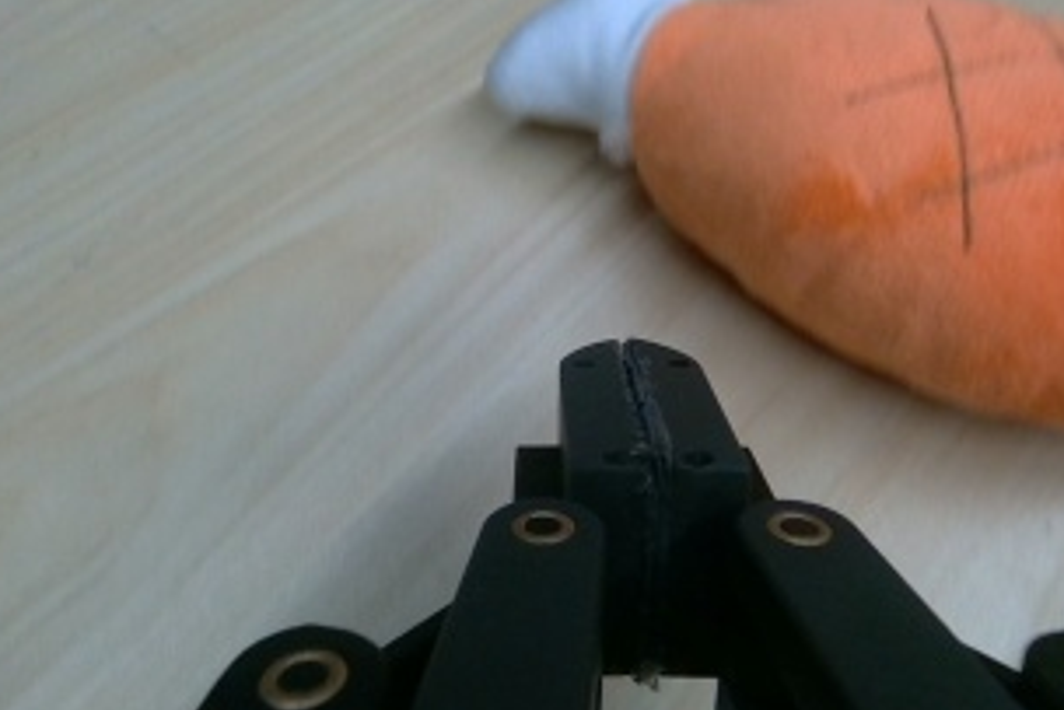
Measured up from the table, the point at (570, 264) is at 0 cm.
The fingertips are 3 cm off the table.
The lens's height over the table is 14 cm.
